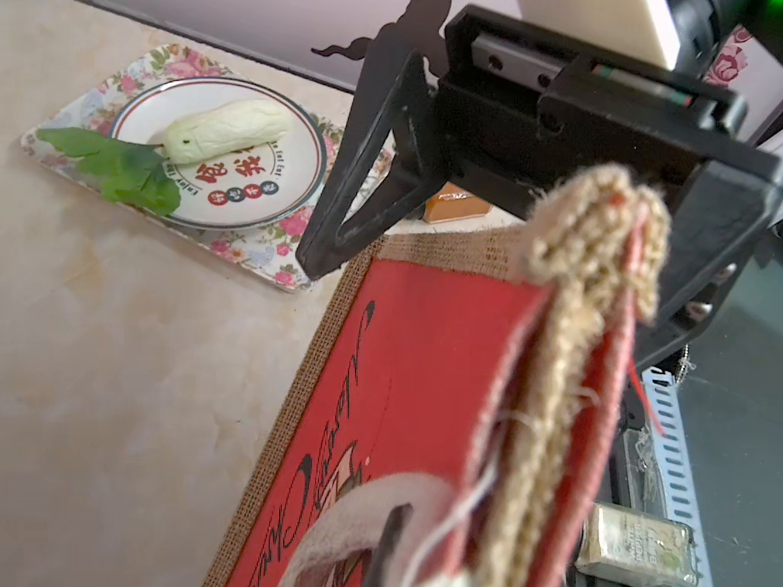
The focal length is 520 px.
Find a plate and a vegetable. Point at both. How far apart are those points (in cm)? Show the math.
Plate: at (246, 188), depth ≈ 52.0 cm
Vegetable: at (246, 123), depth ≈ 51.6 cm
Gap across the image ≈ 6.0 cm
Depth gap = 52.0 - 51.6 = 0.4 cm
Distance = sqrt(gap across the image^2 + depth gap^2) = sqrt(6.0^2 + 0.4^2) = 6.0 cm
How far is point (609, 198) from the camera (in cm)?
7.2
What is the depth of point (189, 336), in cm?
42.9
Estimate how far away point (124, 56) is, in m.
0.590
